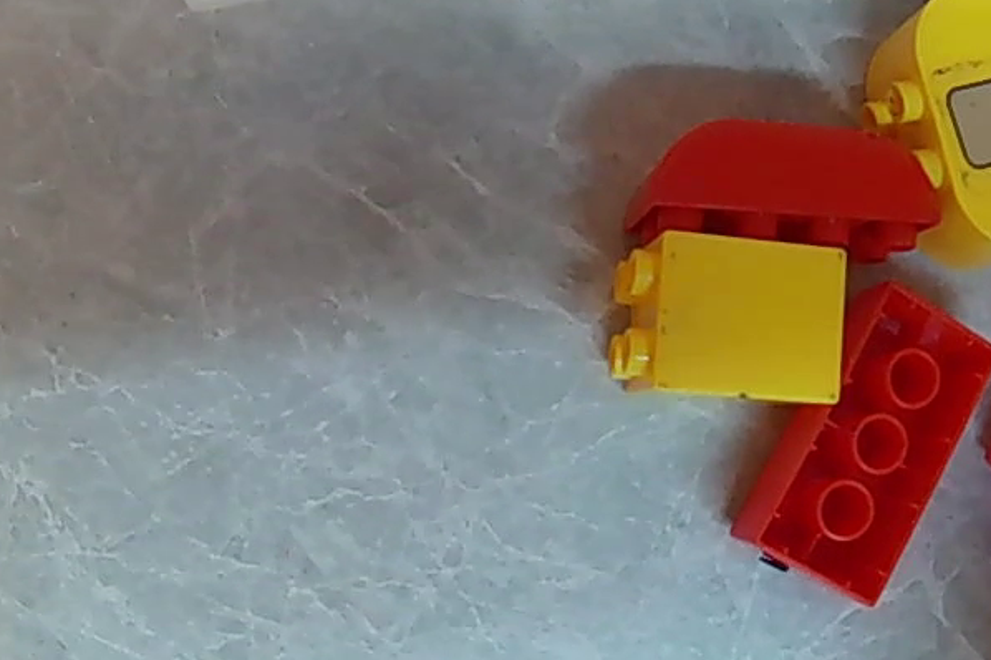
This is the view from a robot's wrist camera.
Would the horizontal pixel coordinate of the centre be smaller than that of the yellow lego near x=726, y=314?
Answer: yes
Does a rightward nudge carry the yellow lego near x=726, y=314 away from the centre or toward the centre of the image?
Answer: away from the centre
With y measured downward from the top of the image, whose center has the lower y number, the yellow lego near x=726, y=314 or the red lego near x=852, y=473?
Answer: the yellow lego
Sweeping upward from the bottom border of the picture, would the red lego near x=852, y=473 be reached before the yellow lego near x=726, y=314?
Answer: yes
